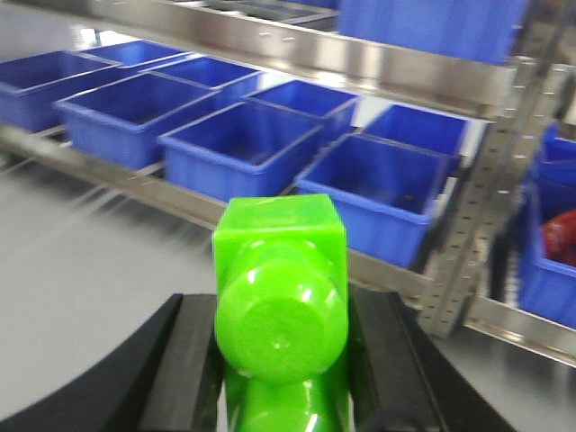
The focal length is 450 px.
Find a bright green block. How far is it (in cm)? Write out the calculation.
Pixel: (280, 271)
Opposite edges: (214, 317), (348, 312)
Span in the image = sqrt((348 - 214)^2 + (317 - 312)^2) = 134 px
True span: about 3.0 cm
Depth = focal length * true span / span in the image = 450 * 3.0 / 134 = 10.1 cm
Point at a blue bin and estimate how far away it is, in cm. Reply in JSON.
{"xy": [241, 145], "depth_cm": 170.2}
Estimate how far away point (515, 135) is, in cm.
92.8
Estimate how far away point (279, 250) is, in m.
0.105
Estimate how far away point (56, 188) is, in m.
1.928
